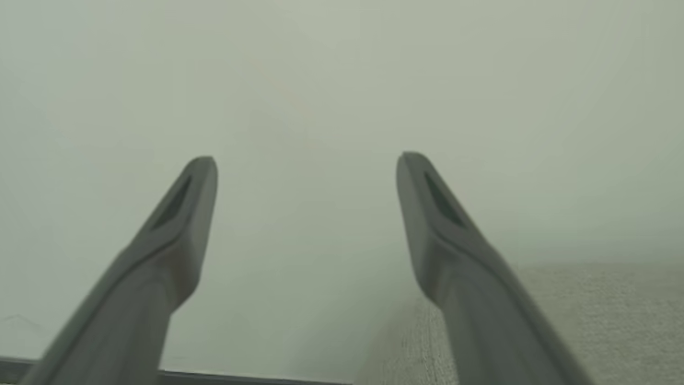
> Could you estimate how far pixel (x=607, y=210) is from the camera? Reply in plain English.
Pixel (x=607, y=210) appears at a camera distance of 422 millimetres.
> So which is further, pixel (x=628, y=232) or pixel (x=4, y=381)? Reply in plain English.
Given pixel (x=628, y=232) and pixel (x=4, y=381), the farther one from the lens is pixel (x=4, y=381).
> For this image, determine the depth of pixel (x=93, y=109). Reply in plain English.
Pixel (x=93, y=109) is at a depth of 357 millimetres.
> Estimate depth: pixel (x=20, y=309). Reply in plain English.
The range from the camera to pixel (x=20, y=309) is 478 millimetres.
> Please report the distance between the lens and pixel (x=277, y=60). Reply in plain English.
The z-distance from the camera to pixel (x=277, y=60) is 342 millimetres.
> Pixel (x=259, y=382) — depth? Reply in plain English.
The distance between the lens and pixel (x=259, y=382) is 540 millimetres.
